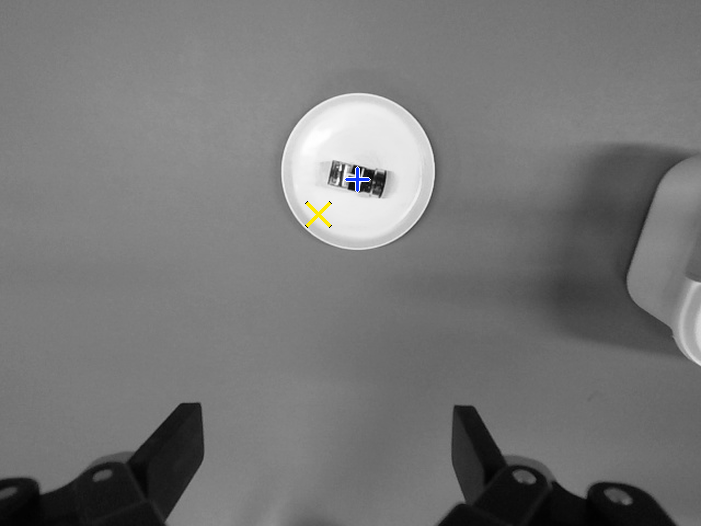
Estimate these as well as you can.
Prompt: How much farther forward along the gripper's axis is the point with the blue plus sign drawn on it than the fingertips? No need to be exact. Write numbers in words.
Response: Three hundred forty-six millimetres

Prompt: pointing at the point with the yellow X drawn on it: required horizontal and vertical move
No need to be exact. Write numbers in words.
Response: Left: thirty-six millimetres; up: ninety-seven millimetres

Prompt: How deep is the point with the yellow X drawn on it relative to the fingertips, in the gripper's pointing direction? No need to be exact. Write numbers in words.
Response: Three hundred eighty-six millimetres

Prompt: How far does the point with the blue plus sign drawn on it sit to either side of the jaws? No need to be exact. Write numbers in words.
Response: Right: fourteen millimetres

